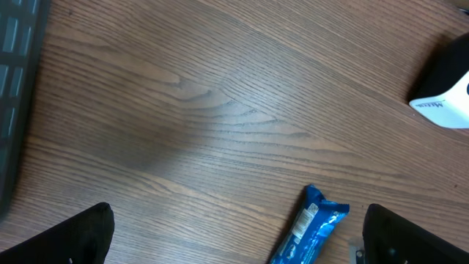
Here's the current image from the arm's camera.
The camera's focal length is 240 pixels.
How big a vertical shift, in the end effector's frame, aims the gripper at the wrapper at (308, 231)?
Should be 18.5 centimeters down.

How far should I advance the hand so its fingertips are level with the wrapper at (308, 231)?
Approximately 15.5 centimeters.

